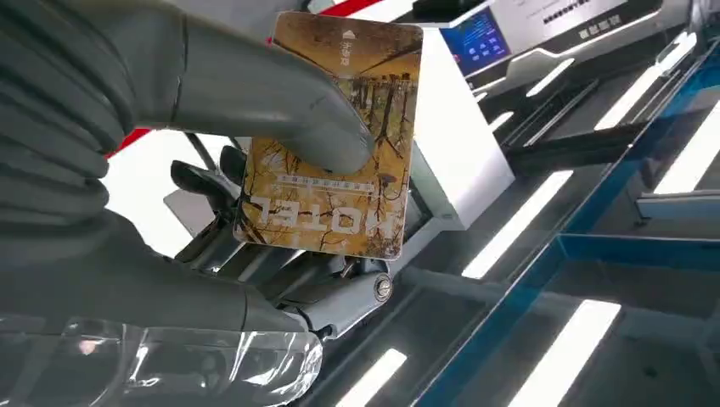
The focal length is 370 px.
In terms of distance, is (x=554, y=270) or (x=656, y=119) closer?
(x=554, y=270)

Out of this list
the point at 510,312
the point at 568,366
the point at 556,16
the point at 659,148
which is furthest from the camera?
the point at 556,16

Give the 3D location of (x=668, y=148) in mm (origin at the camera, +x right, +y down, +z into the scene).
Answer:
(2654, -498, 3128)

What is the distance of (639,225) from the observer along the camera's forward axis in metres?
2.43

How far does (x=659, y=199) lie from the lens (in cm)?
227.5

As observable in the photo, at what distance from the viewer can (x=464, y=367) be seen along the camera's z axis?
2.06 meters

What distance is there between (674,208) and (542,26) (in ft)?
17.68

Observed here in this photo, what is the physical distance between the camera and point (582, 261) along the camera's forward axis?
2460 millimetres

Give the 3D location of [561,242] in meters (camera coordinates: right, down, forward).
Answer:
(1.378, 0.252, 2.503)

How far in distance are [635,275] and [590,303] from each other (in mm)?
453

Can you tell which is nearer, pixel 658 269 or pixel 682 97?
pixel 658 269

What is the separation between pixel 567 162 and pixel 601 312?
239.1 cm

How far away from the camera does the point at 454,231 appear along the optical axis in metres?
3.86

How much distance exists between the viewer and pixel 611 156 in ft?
11.38

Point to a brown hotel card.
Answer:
[331, 205]

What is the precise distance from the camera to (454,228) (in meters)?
3.94

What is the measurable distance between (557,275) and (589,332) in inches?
27.82

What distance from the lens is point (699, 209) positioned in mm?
2113
